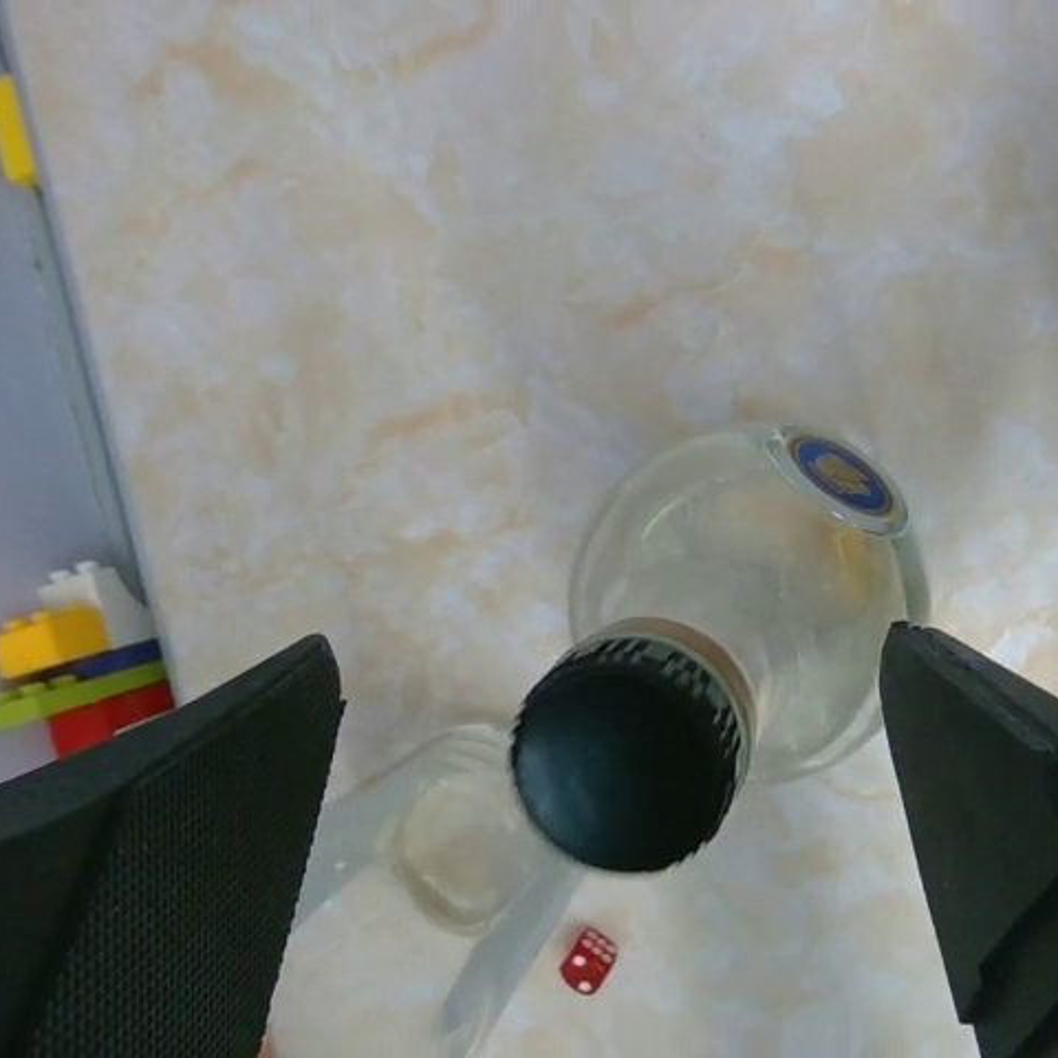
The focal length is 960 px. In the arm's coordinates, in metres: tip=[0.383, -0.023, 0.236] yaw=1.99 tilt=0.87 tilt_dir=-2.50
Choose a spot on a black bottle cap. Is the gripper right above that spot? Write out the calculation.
Black bottle cap: pixel (629, 728)
Spot straight below the gripper: (621, 652)
Error right in the image ~ 0.010 m
Error up in the image ~ -0.004 m
Image right, in the arm's axes = (cos(yaw), sin(yaw)) = (cos(1.99), sin(1.99)) = (-0.407, 0.913)
Image up, in the arm's axes = (-sin(yaw), cos(yaw)) = (-0.913, -0.407)
Move = error right * image right + error up * image up = 0.010 * (-0.407, 0.913) + (-0.004) * (-0.913, -0.407) = (0.000, 0.011) m
Target = tip + move = (0.383, -0.023) + (0.000, 0.011) = (0.383, -0.012) m
Distance to move = sqrt(0.000**2 + 0.011**2) = 0.011 m
Lined up (within 0.02 m)? 0.011 < 0.02, so yes
